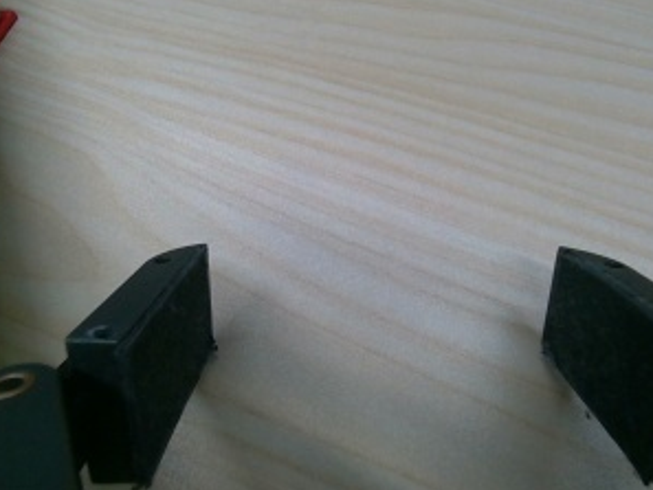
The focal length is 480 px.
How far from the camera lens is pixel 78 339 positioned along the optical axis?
0.061m

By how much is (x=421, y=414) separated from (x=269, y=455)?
0.031 meters

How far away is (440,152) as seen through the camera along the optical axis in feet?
0.422

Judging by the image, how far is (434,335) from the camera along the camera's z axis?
4.08 inches

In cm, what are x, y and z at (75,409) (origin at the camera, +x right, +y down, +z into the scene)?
(-3.3, 2.2, 6.3)

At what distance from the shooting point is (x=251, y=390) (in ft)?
0.324

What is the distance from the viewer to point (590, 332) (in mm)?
78

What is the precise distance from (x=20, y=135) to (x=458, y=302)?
0.414ft

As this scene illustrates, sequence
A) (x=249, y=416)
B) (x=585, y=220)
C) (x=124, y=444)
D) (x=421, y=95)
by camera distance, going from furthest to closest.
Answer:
(x=421, y=95) → (x=585, y=220) → (x=249, y=416) → (x=124, y=444)

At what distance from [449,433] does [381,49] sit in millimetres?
114

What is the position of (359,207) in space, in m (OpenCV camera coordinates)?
(0.008, -0.009, 0.120)

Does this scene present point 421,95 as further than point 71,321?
Yes

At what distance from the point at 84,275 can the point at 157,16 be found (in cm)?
9.6

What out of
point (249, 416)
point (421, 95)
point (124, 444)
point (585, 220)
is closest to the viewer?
point (124, 444)

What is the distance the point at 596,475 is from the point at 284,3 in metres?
0.159

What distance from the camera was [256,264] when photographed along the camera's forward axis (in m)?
0.113

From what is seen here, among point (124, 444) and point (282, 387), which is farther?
point (282, 387)

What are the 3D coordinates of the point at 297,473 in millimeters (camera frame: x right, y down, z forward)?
(-5, 43, 91)

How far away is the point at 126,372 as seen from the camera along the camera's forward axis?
0.062 meters

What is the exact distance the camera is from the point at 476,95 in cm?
13.9

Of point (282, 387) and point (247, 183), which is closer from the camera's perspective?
point (282, 387)

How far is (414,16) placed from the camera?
15.7cm

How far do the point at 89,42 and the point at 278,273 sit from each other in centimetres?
10.5
